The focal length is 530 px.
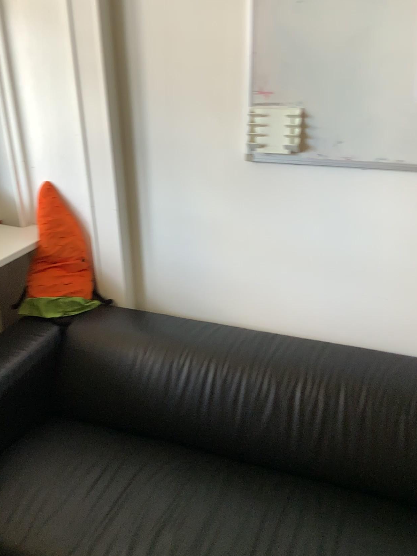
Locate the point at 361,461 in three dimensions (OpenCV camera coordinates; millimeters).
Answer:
(436, 524, 1552)

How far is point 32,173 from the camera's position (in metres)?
1.99

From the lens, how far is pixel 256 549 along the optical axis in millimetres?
1337

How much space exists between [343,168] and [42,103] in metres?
1.07

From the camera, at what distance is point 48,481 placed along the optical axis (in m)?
1.55

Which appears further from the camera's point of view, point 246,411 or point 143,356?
point 143,356

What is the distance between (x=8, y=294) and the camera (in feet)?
7.43

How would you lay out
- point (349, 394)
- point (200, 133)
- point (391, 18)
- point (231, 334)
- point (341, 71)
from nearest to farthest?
point (391, 18) → point (341, 71) → point (349, 394) → point (200, 133) → point (231, 334)

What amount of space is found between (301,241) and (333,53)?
0.57 m

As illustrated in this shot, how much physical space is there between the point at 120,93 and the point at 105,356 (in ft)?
2.92

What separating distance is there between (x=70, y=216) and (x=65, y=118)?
14.0 inches

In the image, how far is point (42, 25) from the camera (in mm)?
1724

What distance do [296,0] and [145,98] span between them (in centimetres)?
56

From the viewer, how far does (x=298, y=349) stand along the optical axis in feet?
5.90

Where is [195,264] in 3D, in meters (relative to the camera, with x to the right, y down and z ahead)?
(-0.05, -0.05, 1.91)

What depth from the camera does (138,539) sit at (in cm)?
136

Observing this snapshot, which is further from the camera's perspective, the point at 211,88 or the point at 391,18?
the point at 211,88

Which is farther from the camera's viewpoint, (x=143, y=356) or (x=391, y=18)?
(x=143, y=356)

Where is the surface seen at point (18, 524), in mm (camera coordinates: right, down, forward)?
(-501, 647, 1413)

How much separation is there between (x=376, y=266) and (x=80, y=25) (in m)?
1.19

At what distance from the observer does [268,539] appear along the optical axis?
1365 mm

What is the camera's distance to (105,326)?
187cm

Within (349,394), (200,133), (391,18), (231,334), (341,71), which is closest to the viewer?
(391,18)
